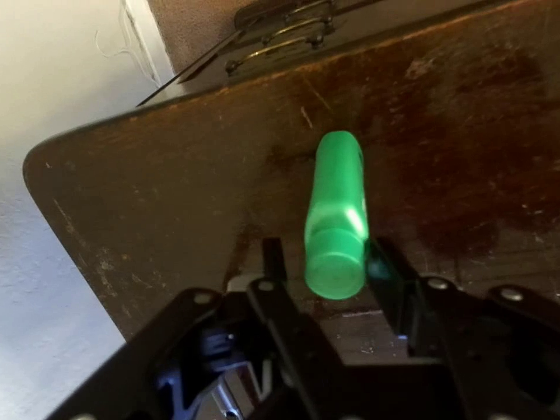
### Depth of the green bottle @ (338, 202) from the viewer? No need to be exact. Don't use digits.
seven inches

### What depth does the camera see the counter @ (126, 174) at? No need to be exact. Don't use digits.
eleven inches

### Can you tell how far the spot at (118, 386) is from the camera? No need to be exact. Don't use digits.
three inches

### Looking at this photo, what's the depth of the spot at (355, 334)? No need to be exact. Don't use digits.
twelve inches

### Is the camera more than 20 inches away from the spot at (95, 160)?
no

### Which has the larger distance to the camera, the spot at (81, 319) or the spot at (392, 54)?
the spot at (81, 319)

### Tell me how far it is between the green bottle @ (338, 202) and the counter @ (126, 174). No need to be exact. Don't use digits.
six inches

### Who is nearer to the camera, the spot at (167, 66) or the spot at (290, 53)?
the spot at (290, 53)

